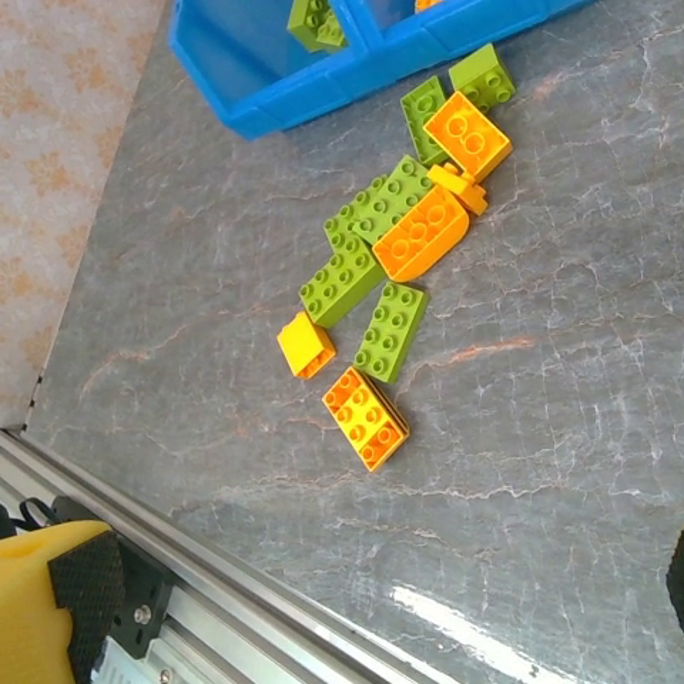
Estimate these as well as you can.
(1) Would you be wrong to say the orange lego at pixel (460, 128) is in neither the centre nor the right of the picture?
Solution: yes
(2) Would the horizontal pixel coordinate of the centre be larger than that of the orange lego at pixel (460, 128)?
Solution: no
